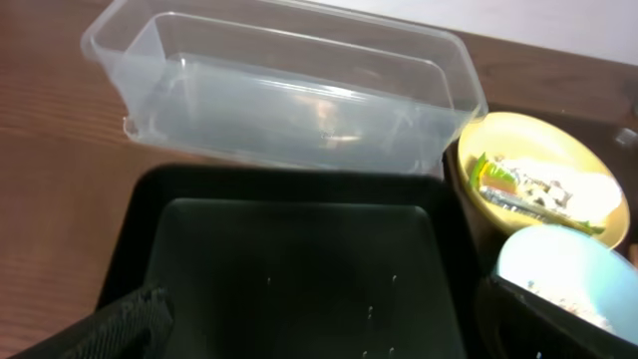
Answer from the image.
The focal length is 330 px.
Centring the light-blue bowl @ (550, 255) horizontally in the photo means moving it to the left.
Horizontal move in the image needed to bring the black tray @ (313, 263) to the light-blue bowl @ (550, 255): right.
